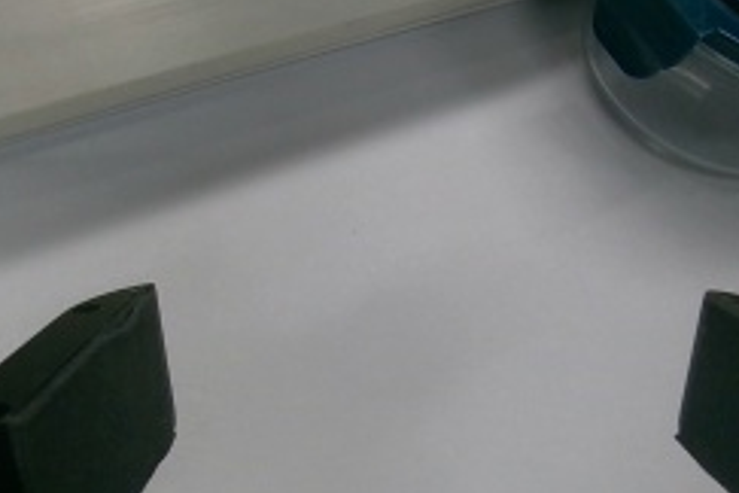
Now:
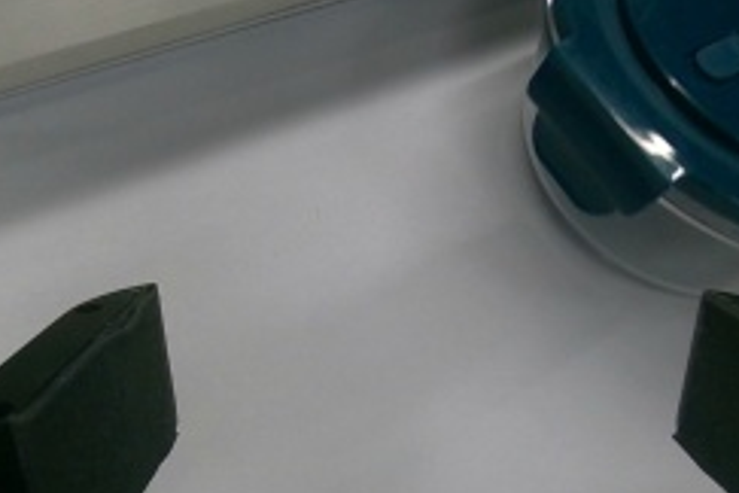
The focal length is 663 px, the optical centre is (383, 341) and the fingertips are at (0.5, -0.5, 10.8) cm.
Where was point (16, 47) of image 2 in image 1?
[90, 78]
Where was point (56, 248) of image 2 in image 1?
[118, 258]
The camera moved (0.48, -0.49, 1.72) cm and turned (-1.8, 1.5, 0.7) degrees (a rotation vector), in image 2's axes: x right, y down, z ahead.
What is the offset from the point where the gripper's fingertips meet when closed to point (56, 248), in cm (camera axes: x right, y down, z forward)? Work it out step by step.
Same point in image 1: (118, 258)
Lens distortion: small
Corrected for the turn = (118, 258) rotated by (1.8, -1.5, -0.7) degrees = (95, 239)
Disparity in x = 95 - 56 = 39 px
Pixels from centre = 95 - 383 = -288 px
Depth = (focal length * move right - pixels from centre * move ahead) / disparity = (663 * 0.48 - (-288) * 1.72) / 39 = (318.24 - (-495.36)) / 39 = 813.6 / 39 = 20.9 cm
Right of the camera ≈ -10.4 cm
Down from the camera ≈ -3.0 cm
Offset = (right, down, depth) - fingertips = (-10.4, -3.0, 20.9) - (0.5, -0.5, 10.8) = (-10.9, -2.5, 10.1) cm
Would closing now pinch that exact spot? no
